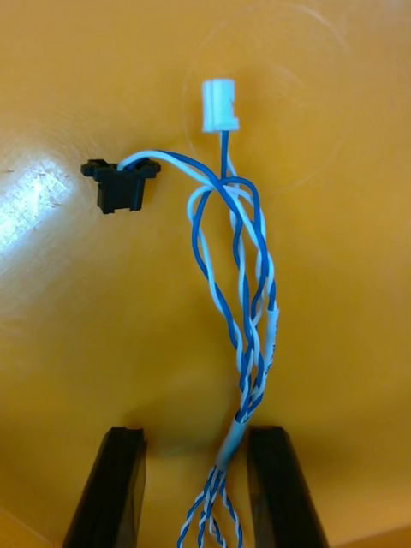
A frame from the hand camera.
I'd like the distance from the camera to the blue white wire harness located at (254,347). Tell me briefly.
Roughly 8.0 centimetres from the viewpoint.
